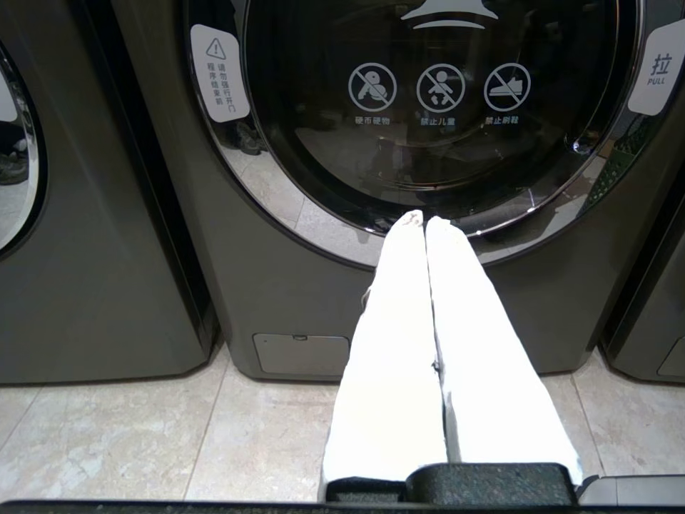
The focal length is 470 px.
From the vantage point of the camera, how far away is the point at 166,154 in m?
0.595

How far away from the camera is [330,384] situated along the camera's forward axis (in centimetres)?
89.2

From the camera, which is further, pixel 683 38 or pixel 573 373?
pixel 573 373

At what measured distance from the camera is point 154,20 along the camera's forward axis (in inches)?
19.02

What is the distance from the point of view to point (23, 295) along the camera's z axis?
0.760m

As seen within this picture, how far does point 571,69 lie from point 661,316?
1.532 feet

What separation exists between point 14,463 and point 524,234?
903 mm

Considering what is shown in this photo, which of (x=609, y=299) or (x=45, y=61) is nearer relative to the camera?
(x=45, y=61)

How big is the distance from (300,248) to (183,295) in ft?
0.884

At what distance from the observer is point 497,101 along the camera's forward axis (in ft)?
1.689

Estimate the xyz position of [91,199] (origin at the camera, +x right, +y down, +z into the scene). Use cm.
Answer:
(-32.7, -7.5, 64.5)

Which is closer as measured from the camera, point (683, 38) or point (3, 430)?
point (683, 38)

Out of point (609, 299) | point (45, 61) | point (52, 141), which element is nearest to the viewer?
point (45, 61)

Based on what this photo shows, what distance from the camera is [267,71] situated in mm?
507

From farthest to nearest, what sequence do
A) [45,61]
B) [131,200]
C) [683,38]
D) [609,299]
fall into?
[609,299] > [131,200] > [45,61] > [683,38]

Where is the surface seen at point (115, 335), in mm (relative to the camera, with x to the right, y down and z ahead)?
(-383, 134, 827)

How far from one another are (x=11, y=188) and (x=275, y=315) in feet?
1.255

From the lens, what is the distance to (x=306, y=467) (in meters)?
0.775

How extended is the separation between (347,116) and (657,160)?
0.390 m

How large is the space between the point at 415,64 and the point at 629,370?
0.690 metres

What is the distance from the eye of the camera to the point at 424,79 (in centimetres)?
50.3

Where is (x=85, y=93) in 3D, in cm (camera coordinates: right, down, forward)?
(-29.3, -18.7, 56.3)

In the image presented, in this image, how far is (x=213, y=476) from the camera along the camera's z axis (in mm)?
776
